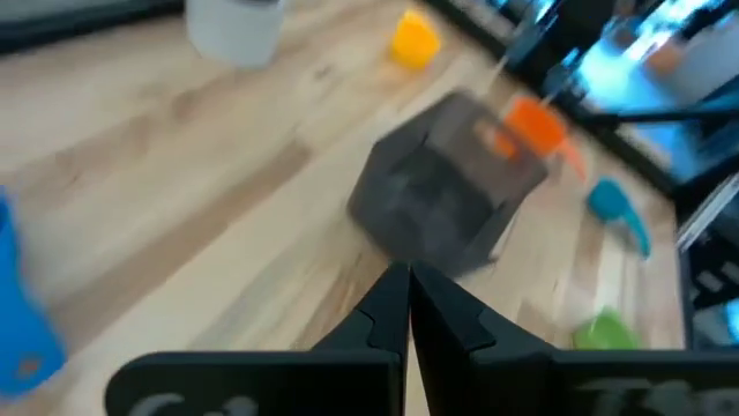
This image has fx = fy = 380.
<question>Give me the range from the camera to point 296,244. [mm]</question>
<answer>321</answer>
<question>What is the depth value of point 441,205 (mm)?</question>
<answer>427</answer>
<question>How much more distant than point 714,378 is point 64,120 (mm)?</question>
<answer>257</answer>
<question>Camera distance of point 536,193 (mm)?</question>
<answer>525</answer>
<question>I want to know how far point 56,127 is from the camera. [mm]</question>
<answer>286</answer>
<question>What's the camera's distance to point 82,89 (mm)?</question>
<answer>314</answer>
